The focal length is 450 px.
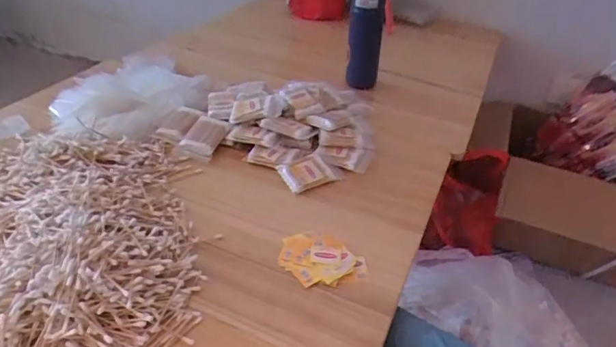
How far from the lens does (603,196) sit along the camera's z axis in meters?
1.115

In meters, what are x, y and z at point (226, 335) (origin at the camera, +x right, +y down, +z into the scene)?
(-0.087, 0.173, 0.483)

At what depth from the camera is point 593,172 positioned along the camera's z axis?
1123mm

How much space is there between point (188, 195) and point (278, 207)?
0.438 feet

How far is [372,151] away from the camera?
76.1 centimetres

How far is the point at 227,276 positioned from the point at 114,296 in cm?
13.3

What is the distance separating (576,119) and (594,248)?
1.163 feet

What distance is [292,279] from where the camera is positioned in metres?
0.549

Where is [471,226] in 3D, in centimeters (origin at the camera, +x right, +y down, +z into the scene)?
(45.6, 14.7, 125.9)

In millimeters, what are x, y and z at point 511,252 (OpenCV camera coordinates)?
(587, 227, 1301)

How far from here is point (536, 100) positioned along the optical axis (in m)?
1.308

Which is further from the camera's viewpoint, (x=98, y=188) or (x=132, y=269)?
(x=98, y=188)

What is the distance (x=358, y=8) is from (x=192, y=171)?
17.88 inches

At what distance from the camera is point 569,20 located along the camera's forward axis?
130.1 centimetres

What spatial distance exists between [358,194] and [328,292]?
193mm

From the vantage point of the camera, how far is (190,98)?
33.11 inches

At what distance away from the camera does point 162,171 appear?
68.0cm

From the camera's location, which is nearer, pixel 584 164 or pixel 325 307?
pixel 325 307

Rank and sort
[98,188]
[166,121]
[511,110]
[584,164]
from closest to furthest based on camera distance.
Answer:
[98,188], [166,121], [584,164], [511,110]

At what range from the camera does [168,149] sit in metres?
0.735

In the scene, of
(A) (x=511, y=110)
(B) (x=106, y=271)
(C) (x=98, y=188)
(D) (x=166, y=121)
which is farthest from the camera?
(A) (x=511, y=110)

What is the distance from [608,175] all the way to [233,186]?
95.9cm

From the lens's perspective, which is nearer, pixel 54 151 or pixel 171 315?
pixel 171 315
